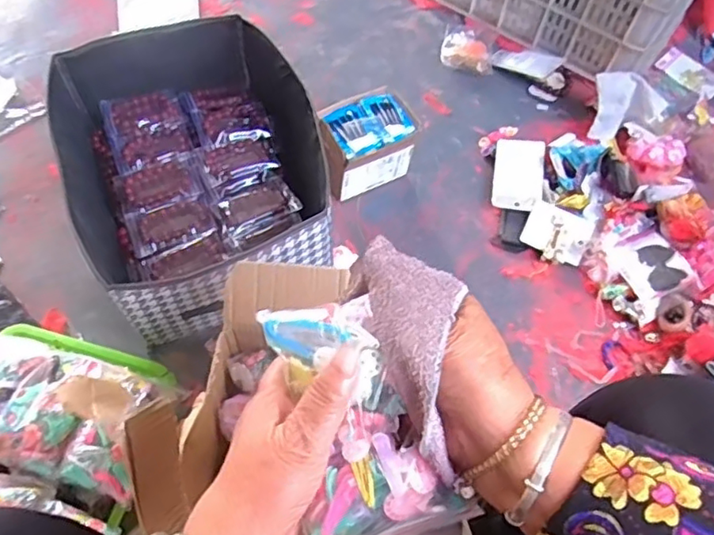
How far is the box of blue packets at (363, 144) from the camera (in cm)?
97.3
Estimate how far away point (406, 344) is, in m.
0.309
